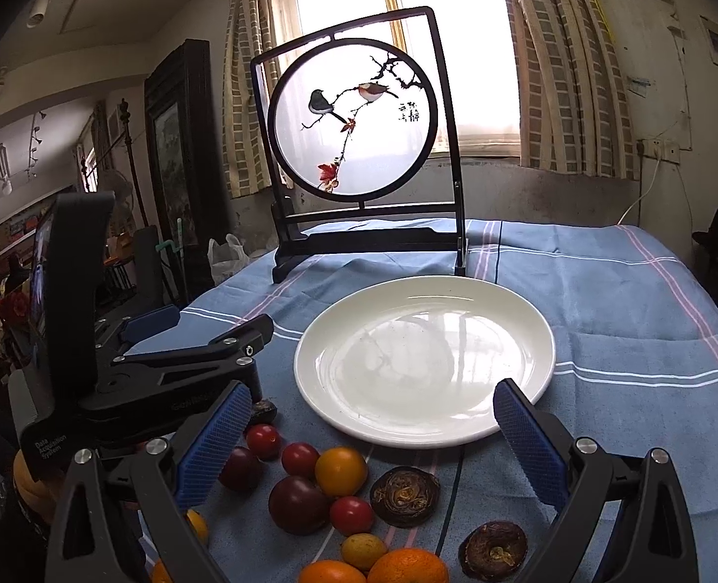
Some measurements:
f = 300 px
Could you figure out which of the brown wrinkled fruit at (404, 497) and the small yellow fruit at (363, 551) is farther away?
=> The brown wrinkled fruit
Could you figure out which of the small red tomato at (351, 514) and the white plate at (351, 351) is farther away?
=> The white plate
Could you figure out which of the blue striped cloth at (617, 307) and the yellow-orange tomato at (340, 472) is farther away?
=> The blue striped cloth
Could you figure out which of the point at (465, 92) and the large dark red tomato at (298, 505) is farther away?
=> The point at (465, 92)
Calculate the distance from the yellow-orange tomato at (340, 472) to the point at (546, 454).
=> 146 millimetres
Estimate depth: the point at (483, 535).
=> 121 millimetres
